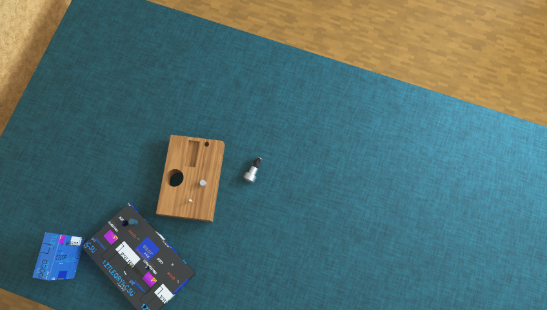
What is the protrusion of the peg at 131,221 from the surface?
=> 0.023 meters
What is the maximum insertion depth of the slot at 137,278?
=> 0.004 meters
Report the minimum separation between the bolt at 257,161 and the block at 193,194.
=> 0.050 meters
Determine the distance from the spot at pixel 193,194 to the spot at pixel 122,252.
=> 0.177 meters
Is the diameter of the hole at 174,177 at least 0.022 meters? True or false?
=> True
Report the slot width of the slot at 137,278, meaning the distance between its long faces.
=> 0.023 meters
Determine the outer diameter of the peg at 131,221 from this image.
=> 0.011 meters
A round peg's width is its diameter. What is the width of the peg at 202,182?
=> 0.012 meters
